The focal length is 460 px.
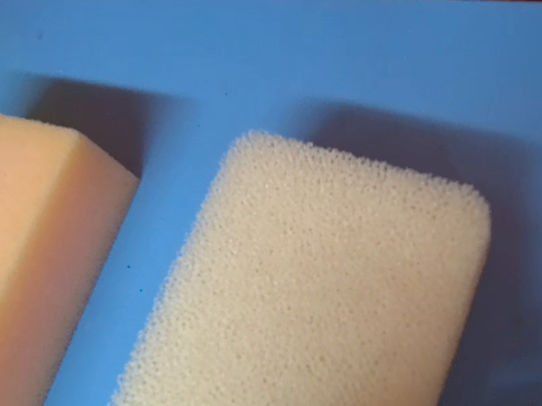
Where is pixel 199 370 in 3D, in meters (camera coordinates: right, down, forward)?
(-0.015, 0.036, 0.103)

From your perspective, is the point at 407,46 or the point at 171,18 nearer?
the point at 407,46

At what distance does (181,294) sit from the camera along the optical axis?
11.4 cm

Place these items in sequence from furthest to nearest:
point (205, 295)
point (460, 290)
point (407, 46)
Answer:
point (407, 46)
point (205, 295)
point (460, 290)

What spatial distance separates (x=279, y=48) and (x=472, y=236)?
105 millimetres

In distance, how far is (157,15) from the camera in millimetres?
203

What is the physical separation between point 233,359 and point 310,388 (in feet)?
0.062

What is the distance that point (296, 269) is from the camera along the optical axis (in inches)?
4.11

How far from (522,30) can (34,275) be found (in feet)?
0.530

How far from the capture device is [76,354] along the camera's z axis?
15.1 cm

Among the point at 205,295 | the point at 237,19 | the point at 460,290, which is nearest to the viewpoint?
the point at 460,290

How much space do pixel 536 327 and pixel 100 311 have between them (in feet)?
0.429

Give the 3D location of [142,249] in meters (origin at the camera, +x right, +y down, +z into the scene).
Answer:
(-0.041, 0.015, 0.158)

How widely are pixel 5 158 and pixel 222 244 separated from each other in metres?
0.079

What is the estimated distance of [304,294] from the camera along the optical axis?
3.98 inches

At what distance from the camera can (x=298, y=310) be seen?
0.328 ft

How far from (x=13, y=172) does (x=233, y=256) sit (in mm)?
77

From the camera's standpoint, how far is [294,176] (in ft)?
0.379

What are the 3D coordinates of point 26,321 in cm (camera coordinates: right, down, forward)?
(-6.8, 3.2, 13.8)

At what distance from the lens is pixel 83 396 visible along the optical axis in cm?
14.4

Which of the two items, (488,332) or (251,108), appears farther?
(251,108)

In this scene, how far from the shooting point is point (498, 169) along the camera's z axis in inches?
4.96

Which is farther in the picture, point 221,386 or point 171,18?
point 171,18
